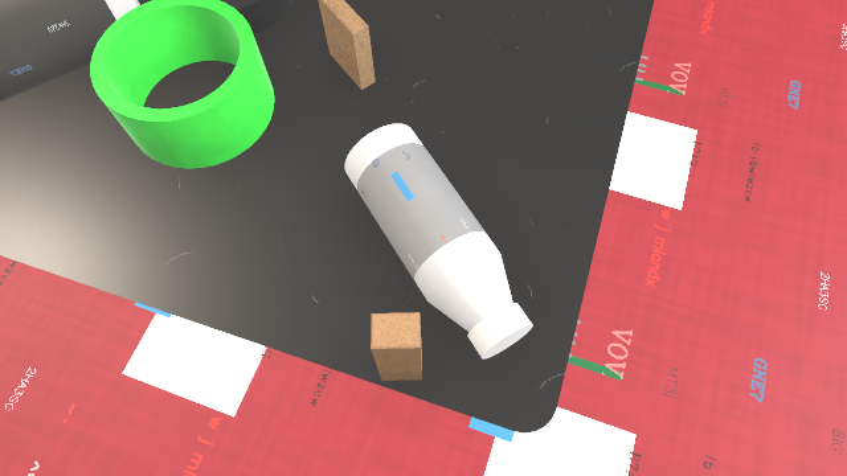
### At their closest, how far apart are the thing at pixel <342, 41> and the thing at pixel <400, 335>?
~17 centimetres

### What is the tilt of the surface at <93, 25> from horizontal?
~69°

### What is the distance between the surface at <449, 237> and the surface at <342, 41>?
~15 centimetres

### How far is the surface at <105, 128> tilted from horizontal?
~0°

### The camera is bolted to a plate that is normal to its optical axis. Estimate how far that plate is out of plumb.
~65°

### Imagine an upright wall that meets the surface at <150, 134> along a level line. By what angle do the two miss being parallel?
~0°

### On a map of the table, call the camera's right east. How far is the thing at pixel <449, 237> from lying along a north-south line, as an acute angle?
~29°

